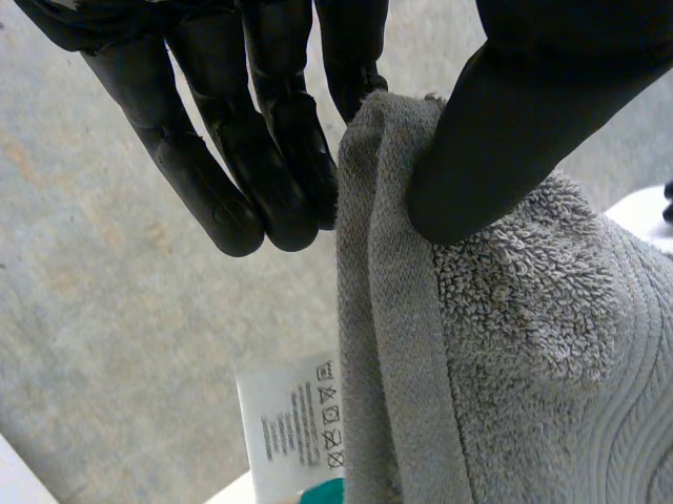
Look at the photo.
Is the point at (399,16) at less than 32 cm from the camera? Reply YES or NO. NO
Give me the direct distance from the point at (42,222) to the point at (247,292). 29.9 cm
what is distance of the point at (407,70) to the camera 72.4 cm
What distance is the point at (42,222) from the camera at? 56.3 cm
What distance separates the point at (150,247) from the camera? 61.1 cm
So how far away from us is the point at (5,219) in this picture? 54.9 cm
